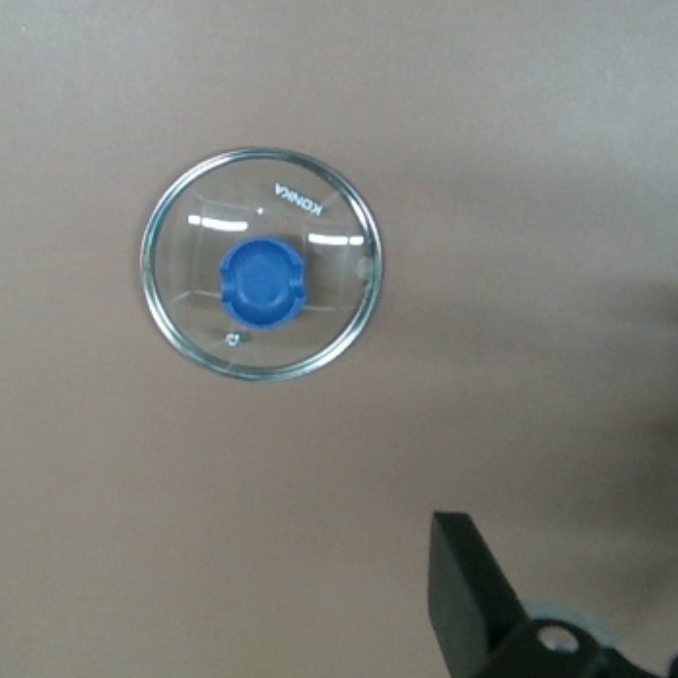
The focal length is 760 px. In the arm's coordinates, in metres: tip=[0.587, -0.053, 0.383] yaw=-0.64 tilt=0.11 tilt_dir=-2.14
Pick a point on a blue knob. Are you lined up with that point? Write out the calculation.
Blue knob: at (261, 271)
Spot straight below the gripper: (237, 266)
Offset right in the image: about 0.016 m
Offset up in the image: about -0.003 m
Image right, in the arm's axes = (cos(yaw), sin(yaw)) = (cos(-0.64), sin(-0.64)) = (0.802, -0.597)
Image up, in the arm's axes = (-sin(yaw), cos(yaw)) = (0.597, 0.802)
Move = offset right * image right + offset up * image up = 0.016 * (0.802, -0.597) + (-0.003) * (0.597, 0.802) = (0.011, -0.012) m
Target = tip + move = (0.587, -0.053) + (0.011, -0.012) = (0.598, -0.065) m
Length of the move = sqrt(0.011^2 + (-0.012)^2) = 0.016 m
Lined up (within 0.02 m)? 0.016 < 0.02, so yes
